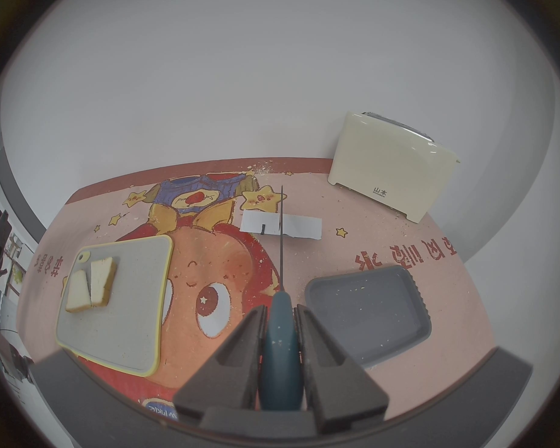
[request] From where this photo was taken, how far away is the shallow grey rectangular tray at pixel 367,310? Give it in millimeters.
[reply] About 160 millimeters
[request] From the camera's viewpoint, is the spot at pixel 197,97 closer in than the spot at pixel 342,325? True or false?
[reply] False
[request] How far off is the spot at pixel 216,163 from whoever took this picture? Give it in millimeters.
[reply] About 394 millimeters
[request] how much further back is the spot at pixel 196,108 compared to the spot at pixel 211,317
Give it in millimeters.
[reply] About 148 millimeters
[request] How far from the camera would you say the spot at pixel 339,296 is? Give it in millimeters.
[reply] About 171 millimeters
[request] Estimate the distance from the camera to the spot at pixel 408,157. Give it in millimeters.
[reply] About 216 millimeters
